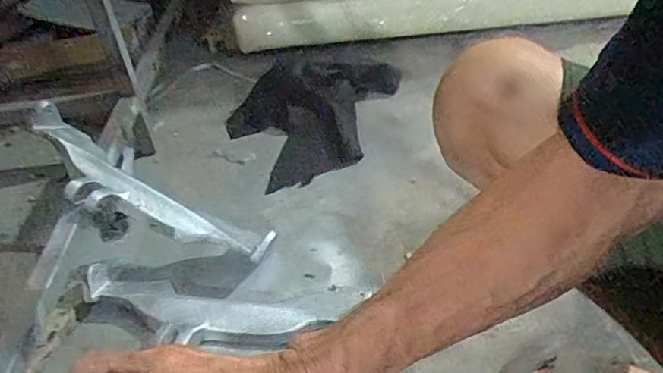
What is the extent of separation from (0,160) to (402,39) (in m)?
0.96

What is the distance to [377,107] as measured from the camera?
1.15 m

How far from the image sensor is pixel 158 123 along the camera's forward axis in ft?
3.91

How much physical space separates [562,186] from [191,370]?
9.40 inches

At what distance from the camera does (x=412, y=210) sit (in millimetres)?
898

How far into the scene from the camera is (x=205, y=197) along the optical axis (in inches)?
36.98

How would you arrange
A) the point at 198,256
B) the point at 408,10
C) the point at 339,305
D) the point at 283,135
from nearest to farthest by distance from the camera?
the point at 339,305 → the point at 198,256 → the point at 283,135 → the point at 408,10

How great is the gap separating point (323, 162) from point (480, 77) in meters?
0.60

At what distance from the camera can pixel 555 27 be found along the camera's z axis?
1357mm

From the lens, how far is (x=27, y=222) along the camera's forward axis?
37.10 inches

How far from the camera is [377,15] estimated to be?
1263 millimetres

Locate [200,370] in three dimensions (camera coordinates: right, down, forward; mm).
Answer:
(-69, 97, 289)

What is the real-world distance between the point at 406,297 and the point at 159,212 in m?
0.54

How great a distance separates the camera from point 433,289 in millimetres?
320

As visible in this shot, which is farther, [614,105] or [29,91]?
[29,91]

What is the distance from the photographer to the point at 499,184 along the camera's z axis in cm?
35.0

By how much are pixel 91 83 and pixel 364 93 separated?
0.72 metres

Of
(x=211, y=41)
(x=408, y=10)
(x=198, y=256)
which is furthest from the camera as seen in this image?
(x=211, y=41)

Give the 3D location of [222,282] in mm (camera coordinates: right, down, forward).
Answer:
(-160, 141, 807)

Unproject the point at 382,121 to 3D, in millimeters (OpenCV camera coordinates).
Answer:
(102, -131, 1109)

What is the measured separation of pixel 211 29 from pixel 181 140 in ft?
1.46

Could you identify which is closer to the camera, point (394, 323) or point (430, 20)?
point (394, 323)
